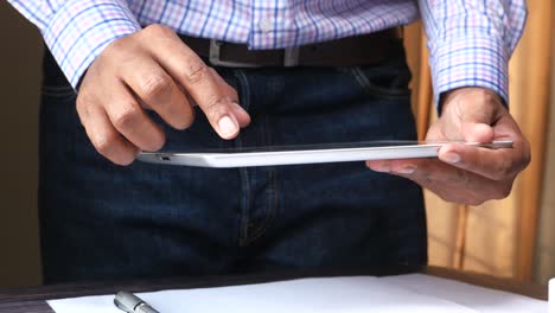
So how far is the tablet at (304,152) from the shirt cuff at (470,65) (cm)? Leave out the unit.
30.9
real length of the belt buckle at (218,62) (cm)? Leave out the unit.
7.7
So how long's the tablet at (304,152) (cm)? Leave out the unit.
24.7
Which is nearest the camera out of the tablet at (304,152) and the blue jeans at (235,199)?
tablet
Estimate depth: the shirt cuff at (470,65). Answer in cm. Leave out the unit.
118.4
